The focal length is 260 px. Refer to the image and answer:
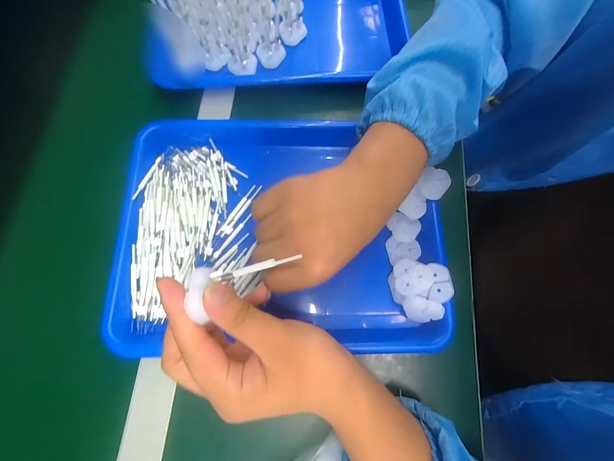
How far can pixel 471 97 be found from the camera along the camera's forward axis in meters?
0.233

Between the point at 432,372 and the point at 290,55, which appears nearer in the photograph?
the point at 432,372

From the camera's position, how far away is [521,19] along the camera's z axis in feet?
0.725

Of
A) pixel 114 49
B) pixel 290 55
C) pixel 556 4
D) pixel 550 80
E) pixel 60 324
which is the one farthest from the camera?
pixel 60 324

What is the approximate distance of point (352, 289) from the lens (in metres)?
0.297

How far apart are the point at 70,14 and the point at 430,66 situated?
0.825m

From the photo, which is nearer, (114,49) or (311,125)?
(311,125)

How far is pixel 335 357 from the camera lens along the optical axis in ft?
0.594

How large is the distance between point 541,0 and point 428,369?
1.126 ft

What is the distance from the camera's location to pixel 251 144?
31.5 cm

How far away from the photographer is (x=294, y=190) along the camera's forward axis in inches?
8.09

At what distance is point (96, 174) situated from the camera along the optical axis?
33.48 inches

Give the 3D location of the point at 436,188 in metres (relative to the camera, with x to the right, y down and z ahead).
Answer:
(0.139, -0.045, 0.281)

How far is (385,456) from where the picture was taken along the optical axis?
0.595 ft

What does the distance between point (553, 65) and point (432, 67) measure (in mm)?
105

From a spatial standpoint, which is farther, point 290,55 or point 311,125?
point 290,55

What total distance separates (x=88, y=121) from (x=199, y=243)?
31.50 inches

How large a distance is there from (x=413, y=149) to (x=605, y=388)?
207mm

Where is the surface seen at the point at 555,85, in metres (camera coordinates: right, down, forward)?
(0.223, -0.130, 0.235)

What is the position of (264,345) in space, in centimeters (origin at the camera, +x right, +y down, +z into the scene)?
(-2.7, 7.3, 16.7)

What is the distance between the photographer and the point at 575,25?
204mm

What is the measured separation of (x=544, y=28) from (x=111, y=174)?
1.074 m

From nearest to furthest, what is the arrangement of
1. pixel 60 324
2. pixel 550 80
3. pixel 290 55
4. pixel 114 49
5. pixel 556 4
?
pixel 556 4, pixel 550 80, pixel 290 55, pixel 114 49, pixel 60 324
